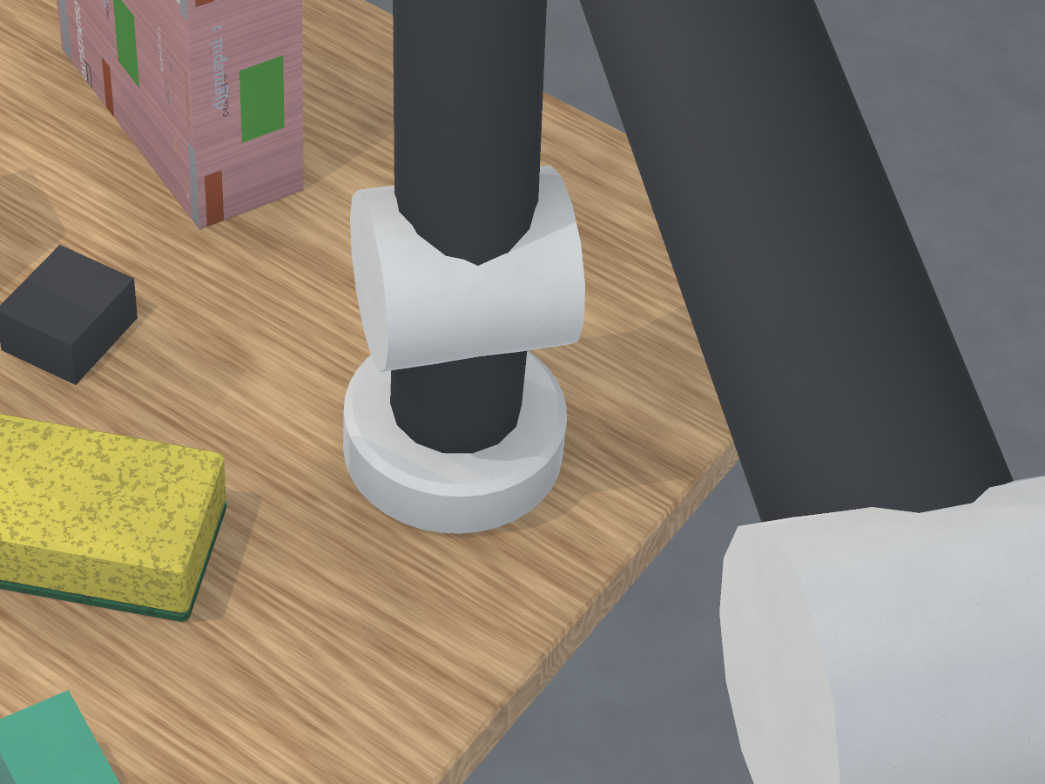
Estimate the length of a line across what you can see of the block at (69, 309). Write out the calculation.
Real span ≈ 6.1 cm
Endpoints: (24, 360), (109, 267)
Apparent span = sqrt((109 - 24)^2 + (360 - 267)^2) = 126 px
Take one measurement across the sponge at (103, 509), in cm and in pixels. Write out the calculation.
Real span ≈ 7.7 cm
Endpoints: (87, 604), (117, 435)
Apparent span = sqrt((117 - 87)^2 + (604 - 435)^2) = 172 px
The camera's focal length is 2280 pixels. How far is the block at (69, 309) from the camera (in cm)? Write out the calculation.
Depth = focal length * real span / apparent span = 2280 * 6.1 / 126 = 110.4 cm
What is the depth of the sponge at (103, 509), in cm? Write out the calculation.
Depth = focal length * real span / apparent span = 2280 * 7.7 / 172 = 102.1 cm
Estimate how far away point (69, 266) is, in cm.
111.2
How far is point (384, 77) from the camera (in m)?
1.264
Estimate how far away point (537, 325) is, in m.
0.973
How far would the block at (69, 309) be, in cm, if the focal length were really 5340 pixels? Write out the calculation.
Depth = focal length * real span / apparent span = 5340 * 6.1 / 126 = 258.5 cm
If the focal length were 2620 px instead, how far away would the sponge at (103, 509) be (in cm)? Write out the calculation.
Depth = focal length * real span / apparent span = 2620 * 7.7 / 172 = 117.3 cm
